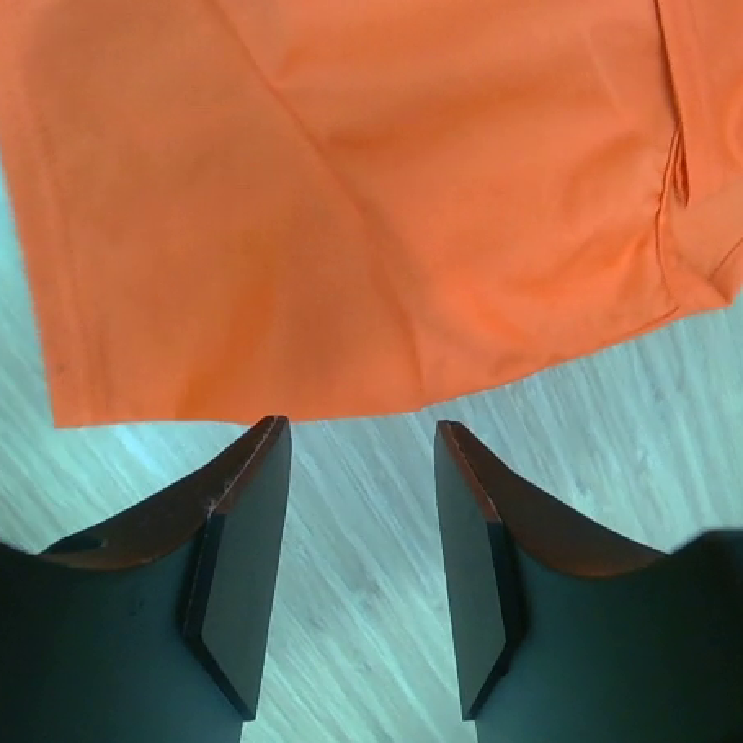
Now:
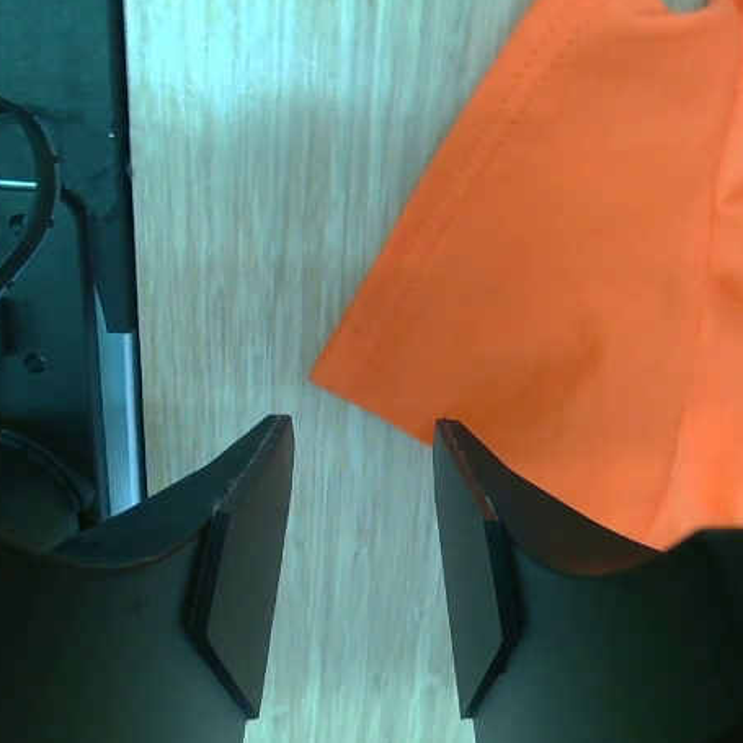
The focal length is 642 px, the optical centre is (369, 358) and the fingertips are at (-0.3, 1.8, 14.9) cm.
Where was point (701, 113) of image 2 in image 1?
[191, 23]
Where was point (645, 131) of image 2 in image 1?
[160, 64]
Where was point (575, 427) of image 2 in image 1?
[298, 333]
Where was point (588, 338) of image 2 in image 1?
[259, 257]
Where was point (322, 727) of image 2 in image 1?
[298, 683]
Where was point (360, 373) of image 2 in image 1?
[92, 398]
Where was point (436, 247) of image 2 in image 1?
[75, 259]
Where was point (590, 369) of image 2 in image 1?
[278, 280]
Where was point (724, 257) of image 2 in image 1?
[317, 121]
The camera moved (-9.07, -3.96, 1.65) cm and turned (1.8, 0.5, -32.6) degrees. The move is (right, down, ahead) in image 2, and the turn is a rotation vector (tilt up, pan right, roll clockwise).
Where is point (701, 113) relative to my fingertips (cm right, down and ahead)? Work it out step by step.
Same point in image 1: (191, 23)
Lens distortion: small
Corrected for the turn = (191, 23) rotated by (-1.8, -0.5, 32.6) degrees = (388, 3)
Shift in x = 388 − 701 = -313 px
Pixels from centre = 388 − 369 = 19 px
Depth = (focal length × move right − pixels from centre × move ahead) ÷ shift = (642 × (-9.07) − 19 × 1.65) ÷ (-313) = (-5822.94 − 31.35) ÷ (-313) = -5854.29 ÷ (-313) = 18.7 cm
Right of the camera = (x − centre x) × depth ÷ focal length = (701 − 369) × 18.7 ÷ 642 = 9.7 cm
Down from the camera = (y − centre y) × depth ÷ focal length = (113 − 358) × 18.7 ÷ 642 = -7.1 cm
From the fingertips = (right, down, depth) − fingertips = (9.7, -7.1, 18.7) − (-0.3, 1.8, 14.9) = (10.0, -8.9, 3.8) cm
If I closed now, would that point be between the fingertips? no
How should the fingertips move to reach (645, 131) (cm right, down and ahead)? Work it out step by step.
Same point in image 1: (160, 64)
Lens distortion: small
Corrected for the turn = (160, 64) rotated by (-1.8, -0.5, 32.6) degrees = (341, 20)
Shift in x = 341 − 645 = -304 px
Pixels from centre = 341 − 369 = -28 px
Depth = (focal length × move right − pixels from centre × move ahead) ÷ shift = (642 × (-9.07) − (-28) × 1.65) ÷ (-304) = (-5822.94 − (-46.2)) ÷ (-304) = -5776.74 ÷ (-304) = 19.0 cm
Right of the camera ≈ 8.3 cm
Down from the camera ≈ -6.8 cm
From the fingertips = (right, down, depth) − fingertips = (8.3, -6.8, 19.0) − (-0.3, 1.8, 14.9) = (8.6, -8.6, 4.1) cm
If I closed now, would that point be between the fingertips? no
